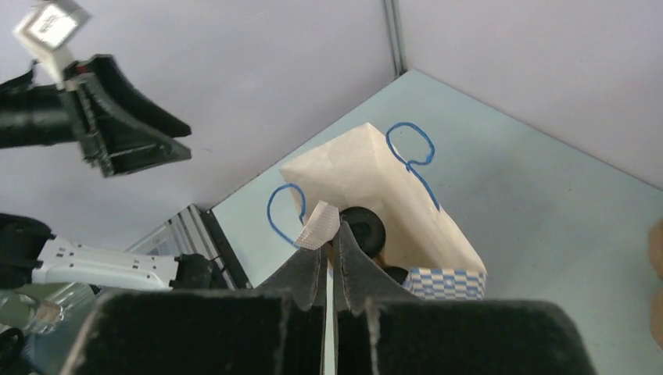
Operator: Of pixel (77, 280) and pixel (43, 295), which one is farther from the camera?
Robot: Pixel (43, 295), by depth.
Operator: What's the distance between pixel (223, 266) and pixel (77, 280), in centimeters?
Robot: It comes to 29.1 centimetres.
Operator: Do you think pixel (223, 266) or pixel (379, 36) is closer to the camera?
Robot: The nearer one is pixel (223, 266).
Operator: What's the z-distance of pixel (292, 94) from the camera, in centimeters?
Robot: Looks like 89.5 centimetres.
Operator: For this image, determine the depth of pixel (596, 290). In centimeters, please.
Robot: Looks like 53.2 centimetres.
